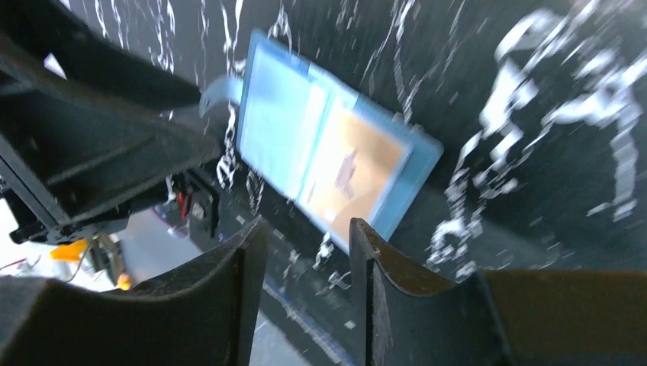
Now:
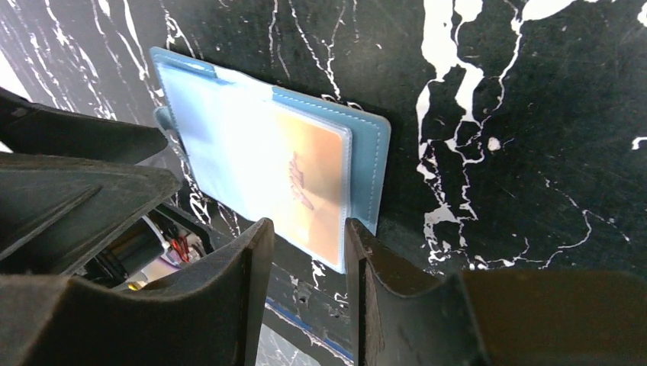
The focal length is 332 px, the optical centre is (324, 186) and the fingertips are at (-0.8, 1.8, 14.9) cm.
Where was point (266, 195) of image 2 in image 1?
[311, 175]
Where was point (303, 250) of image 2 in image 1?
[321, 229]
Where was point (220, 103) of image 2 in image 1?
[303, 96]
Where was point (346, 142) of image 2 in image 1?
[405, 155]
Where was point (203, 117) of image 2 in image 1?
[280, 101]
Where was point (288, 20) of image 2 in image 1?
[391, 54]
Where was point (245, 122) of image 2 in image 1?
[320, 112]
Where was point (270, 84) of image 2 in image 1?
[357, 92]
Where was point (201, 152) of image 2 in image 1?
[262, 128]
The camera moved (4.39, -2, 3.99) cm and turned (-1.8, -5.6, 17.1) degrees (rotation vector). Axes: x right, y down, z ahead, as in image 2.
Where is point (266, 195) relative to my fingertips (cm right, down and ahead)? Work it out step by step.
Same point in image 1: (311, 175)
Lens distortion: small
Without the rotation = (311, 175) rotated by (1.8, 5.6, -17.1) degrees = (339, 164)
Parallax in x = 339 − 266 = 73 px
Pixels from centre = 339 − 324 = 15 px
Depth = (focal length × move right − pixels from centre × move ahead) / parallax = (332 × 4.39 − 15 × 3.99) / 73 = (1457.48 − 59.85) / 73 = 1397.63 / 73 = 19.1 cm
Right of the camera = (x − centre x) × depth / focal length = (266 − 324) × 19.1 / 332 = -3.3 cm
Down from the camera = (y − centre y) × depth / focal length = (195 − 186) × 19.1 / 332 = 0.5 cm
From the fingertips = (right, down, depth) − fingertips = (-3.3, 0.5, 19.1) − (-0.8, 1.8, 14.9) = (-2.5, -1.3, 4.2) cm
Between the fingers? no
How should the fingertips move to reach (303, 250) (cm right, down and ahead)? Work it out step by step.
Same point in image 1: (321, 229)
Lens distortion: small
Without the rotation = (321, 229) rotated by (1.8, 5.6, -17.1) degrees = (364, 213)
Parallax in x = 364 − 303 = 61 px
Pixels from centre = 364 − 324 = 40 px
Depth = (focal length × move right − pixels from centre × move ahead) / parallax = (332 × 4.39 − 40 × 3.99) / 61 = (1457.48 − 159.6) / 61 = 1297.88 / 61 = 21.3 cm
Right of the camera = (x − centre x) × depth / focal length = (303 − 324) × 21.3 / 332 = -1.3 cm
Down from the camera = (y − centre y) × depth / focal length = (250 − 186) × 21.3 / 332 = 4.1 cm
From the fingertips = (right, down, depth) − fingertips = (-1.3, 4.1, 21.3) − (-0.8, 1.8, 14.9) = (-0.5, 2.3, 6.4) cm
Between the fingers? no
